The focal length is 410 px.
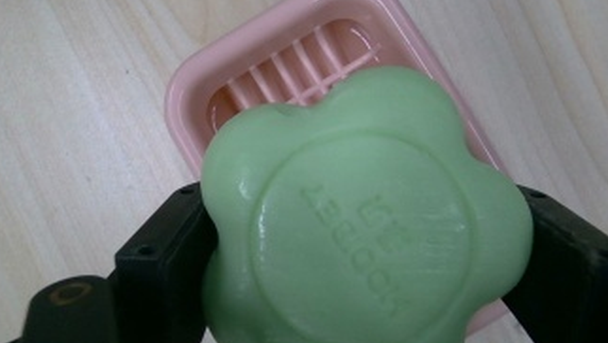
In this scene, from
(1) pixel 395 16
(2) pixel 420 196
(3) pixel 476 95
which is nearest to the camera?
(2) pixel 420 196

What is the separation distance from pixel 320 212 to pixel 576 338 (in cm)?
4.8

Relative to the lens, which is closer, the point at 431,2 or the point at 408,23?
the point at 408,23

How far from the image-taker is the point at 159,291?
0.066 m

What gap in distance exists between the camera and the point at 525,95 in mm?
158

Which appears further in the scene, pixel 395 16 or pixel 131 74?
pixel 131 74

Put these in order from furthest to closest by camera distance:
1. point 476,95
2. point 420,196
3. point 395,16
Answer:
point 476,95
point 395,16
point 420,196

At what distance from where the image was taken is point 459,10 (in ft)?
0.524

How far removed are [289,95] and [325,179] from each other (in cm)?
8.0

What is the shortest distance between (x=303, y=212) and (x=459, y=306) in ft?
0.105

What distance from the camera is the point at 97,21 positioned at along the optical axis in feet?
0.552

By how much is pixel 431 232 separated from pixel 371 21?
0.087 m

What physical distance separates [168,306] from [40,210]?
132mm

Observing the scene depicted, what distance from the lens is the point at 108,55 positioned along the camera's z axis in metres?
0.168

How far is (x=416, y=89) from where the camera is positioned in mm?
74

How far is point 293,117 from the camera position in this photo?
2.96 inches

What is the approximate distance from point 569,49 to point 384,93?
0.127 meters

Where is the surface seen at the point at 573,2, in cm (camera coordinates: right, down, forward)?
(10.5, -6.6, 15.7)

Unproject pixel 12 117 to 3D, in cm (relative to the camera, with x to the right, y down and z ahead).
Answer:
(-11.9, -2.2, 16.9)

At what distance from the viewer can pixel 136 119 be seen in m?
0.166

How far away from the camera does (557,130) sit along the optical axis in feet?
0.516

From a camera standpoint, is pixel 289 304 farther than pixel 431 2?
No

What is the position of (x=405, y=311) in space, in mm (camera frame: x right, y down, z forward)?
(17, 24, 69)
